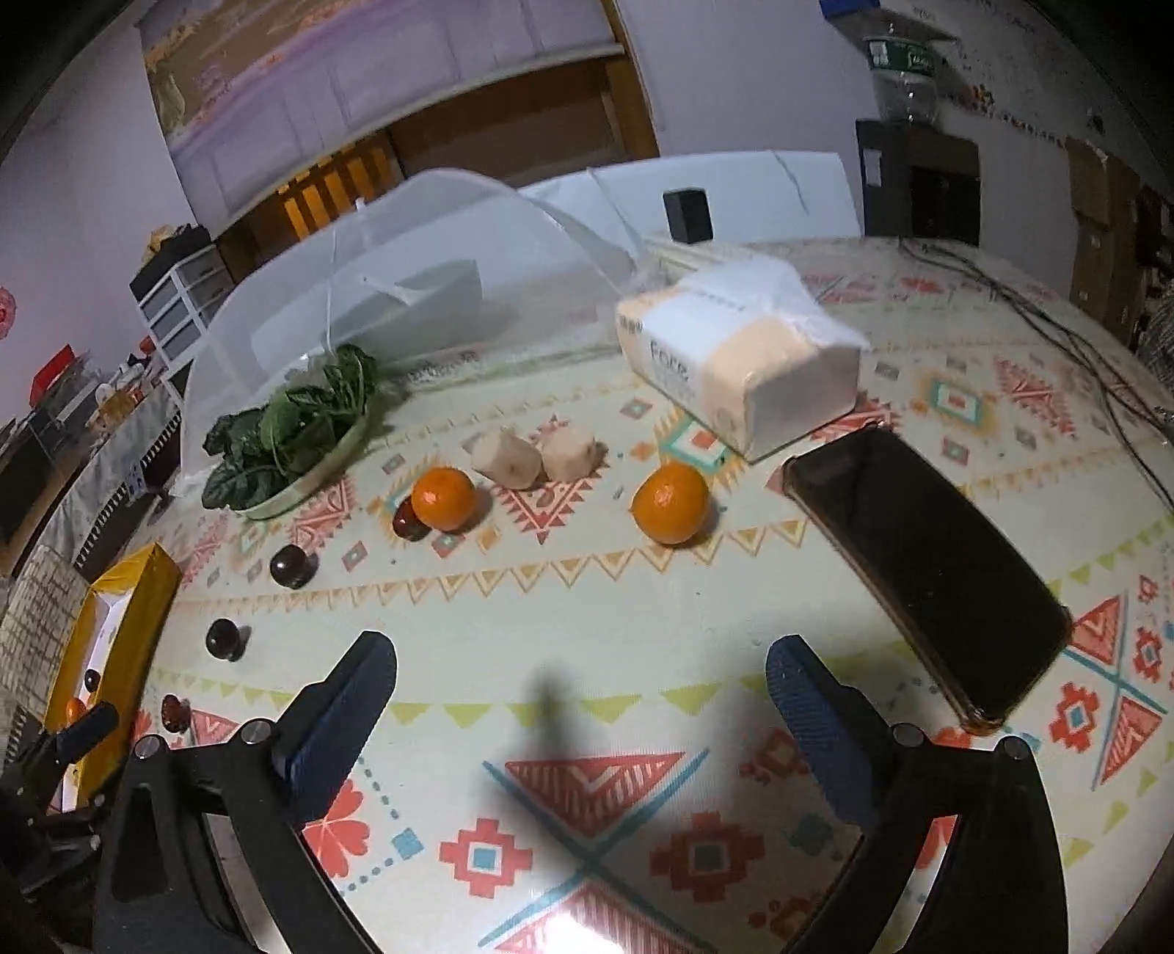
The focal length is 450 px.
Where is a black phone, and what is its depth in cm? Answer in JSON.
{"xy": [932, 573], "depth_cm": 14.2}
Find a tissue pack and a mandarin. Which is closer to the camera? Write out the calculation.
Tissue pack: pixel (741, 360), depth ≈ 19.9 cm
Mandarin: pixel (443, 500), depth ≈ 23.4 cm
Comparison: 19.9 < 23.4
Closer to the camera: tissue pack
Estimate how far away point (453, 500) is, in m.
0.236
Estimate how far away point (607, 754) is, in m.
0.147
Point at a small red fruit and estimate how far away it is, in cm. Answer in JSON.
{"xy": [407, 522], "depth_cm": 24.8}
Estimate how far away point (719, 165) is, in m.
0.619
